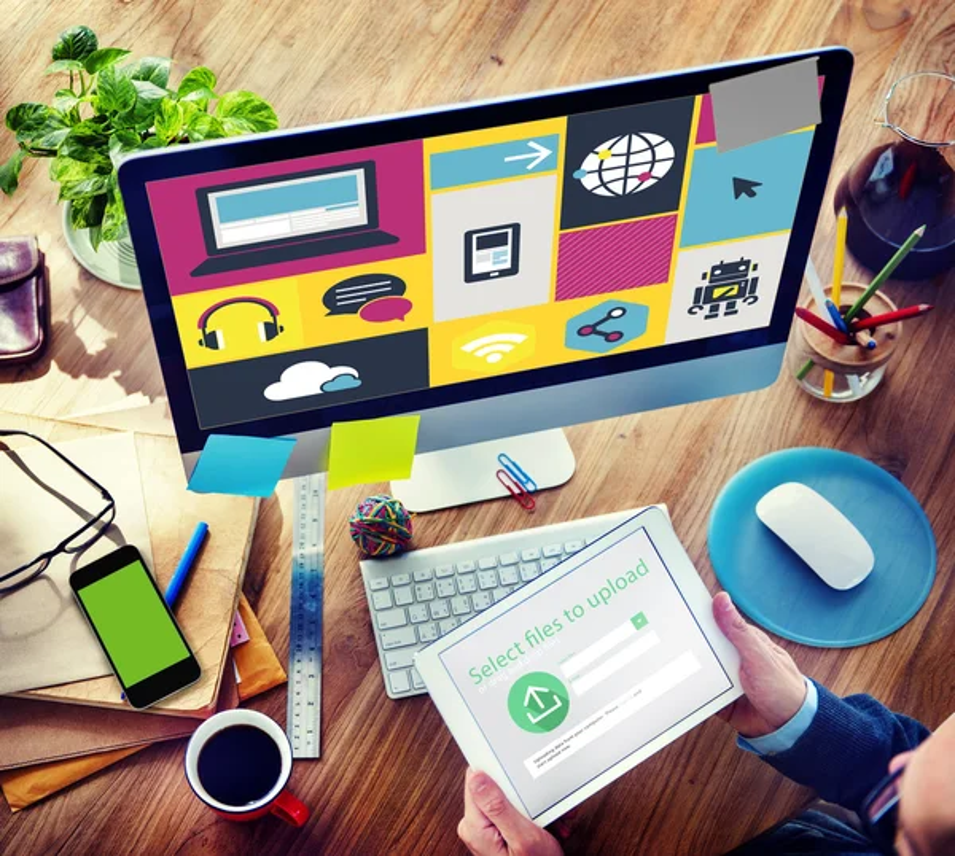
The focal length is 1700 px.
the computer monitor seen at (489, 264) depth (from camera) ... 1.3 m
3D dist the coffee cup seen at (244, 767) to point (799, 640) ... 0.5 m
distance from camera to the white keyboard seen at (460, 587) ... 1.5 m
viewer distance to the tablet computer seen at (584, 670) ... 1.3 m
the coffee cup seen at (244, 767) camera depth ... 1.3 m
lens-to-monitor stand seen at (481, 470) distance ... 1.5 m
